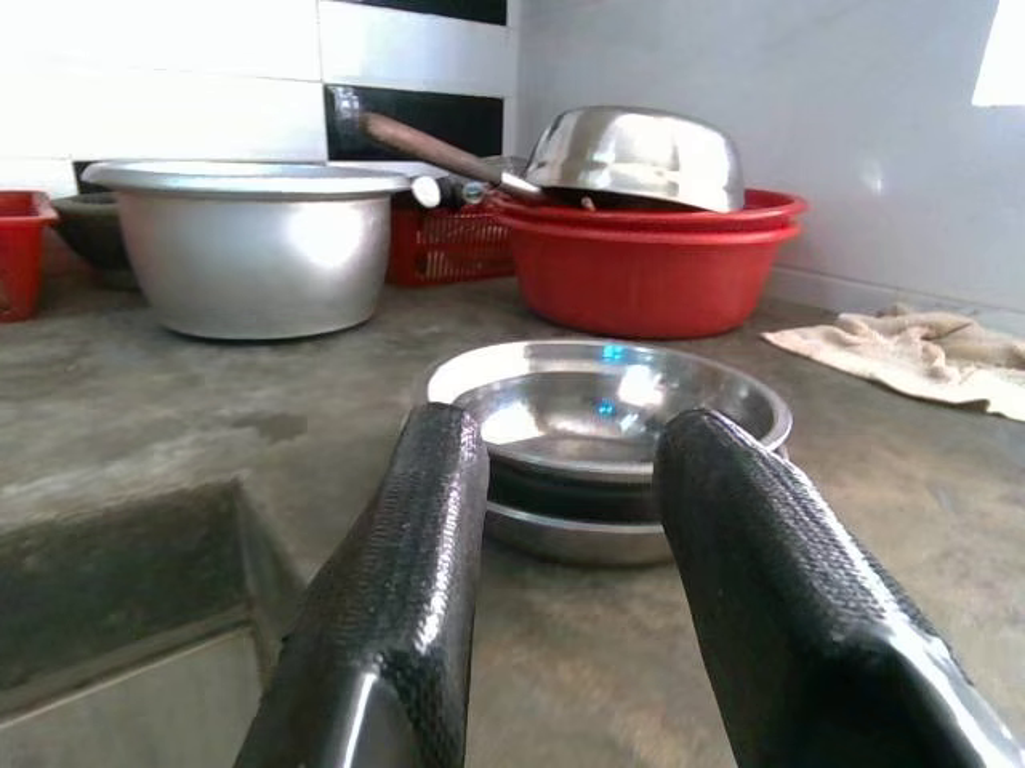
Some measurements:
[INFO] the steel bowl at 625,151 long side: 17 cm
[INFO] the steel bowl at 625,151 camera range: 53 cm
